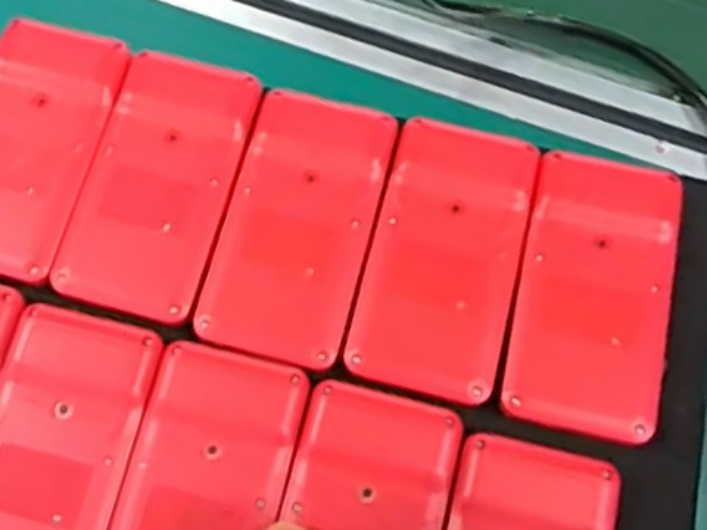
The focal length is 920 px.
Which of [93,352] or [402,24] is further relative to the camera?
[402,24]

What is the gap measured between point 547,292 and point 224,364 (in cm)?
13.8

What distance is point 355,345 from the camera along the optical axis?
382mm

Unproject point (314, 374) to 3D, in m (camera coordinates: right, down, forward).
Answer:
(-0.016, 0.045, 0.380)

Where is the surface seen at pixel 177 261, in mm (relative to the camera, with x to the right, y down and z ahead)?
(-75, -2, 391)

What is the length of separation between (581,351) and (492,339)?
0.036 metres

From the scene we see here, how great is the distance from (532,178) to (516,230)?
0.024m

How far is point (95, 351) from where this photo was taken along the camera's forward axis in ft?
1.233

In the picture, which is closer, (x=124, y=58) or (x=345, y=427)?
(x=345, y=427)

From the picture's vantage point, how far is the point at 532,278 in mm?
394

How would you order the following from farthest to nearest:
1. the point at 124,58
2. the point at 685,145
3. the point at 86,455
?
the point at 685,145, the point at 124,58, the point at 86,455

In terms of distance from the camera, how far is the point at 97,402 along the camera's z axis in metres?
0.371

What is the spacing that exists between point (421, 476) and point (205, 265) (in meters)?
0.125

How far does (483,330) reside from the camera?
38.5cm

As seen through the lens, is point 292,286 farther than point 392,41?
No

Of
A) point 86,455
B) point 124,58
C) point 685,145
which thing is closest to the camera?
point 86,455

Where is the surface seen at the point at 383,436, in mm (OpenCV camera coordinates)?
(12, 68, 368)

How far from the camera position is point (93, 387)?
1.221ft

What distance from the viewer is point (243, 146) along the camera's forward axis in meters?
0.408

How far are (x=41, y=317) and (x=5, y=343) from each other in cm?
1.8

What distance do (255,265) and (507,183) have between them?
0.376ft

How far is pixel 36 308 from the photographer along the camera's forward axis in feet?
1.246

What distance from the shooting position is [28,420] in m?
0.368
